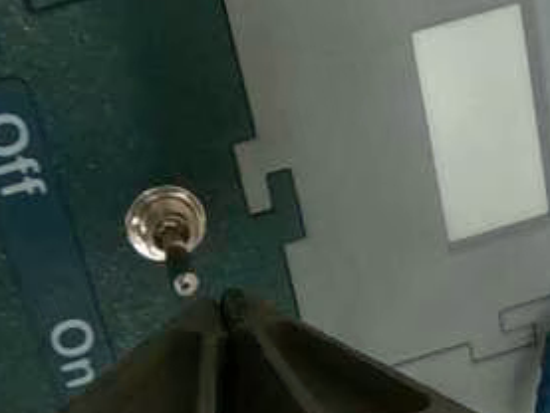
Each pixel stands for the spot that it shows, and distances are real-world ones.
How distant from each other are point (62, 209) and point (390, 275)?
0.074 metres

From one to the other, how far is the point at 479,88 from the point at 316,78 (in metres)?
0.036

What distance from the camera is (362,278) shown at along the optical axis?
193 millimetres

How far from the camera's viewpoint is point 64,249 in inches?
6.85

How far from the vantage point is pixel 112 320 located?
18.1cm

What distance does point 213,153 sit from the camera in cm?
17.6

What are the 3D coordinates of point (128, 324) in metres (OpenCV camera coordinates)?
(-0.032, 0.026, 0.182)

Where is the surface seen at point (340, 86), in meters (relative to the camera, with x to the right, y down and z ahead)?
(0.013, -0.025, 0.178)

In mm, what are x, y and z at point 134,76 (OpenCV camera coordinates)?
(-29, -26, 167)

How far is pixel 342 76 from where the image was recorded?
0.178 meters

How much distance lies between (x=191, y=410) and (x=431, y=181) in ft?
0.360

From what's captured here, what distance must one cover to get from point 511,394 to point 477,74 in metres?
0.078

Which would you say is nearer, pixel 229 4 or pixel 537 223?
pixel 229 4

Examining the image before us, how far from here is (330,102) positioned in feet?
0.586

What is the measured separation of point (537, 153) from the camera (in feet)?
0.636

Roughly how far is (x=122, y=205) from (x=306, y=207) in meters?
0.040

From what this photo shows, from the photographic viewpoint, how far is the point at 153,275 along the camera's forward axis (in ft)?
0.592

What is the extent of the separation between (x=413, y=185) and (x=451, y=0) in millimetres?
40

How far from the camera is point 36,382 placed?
0.181 m
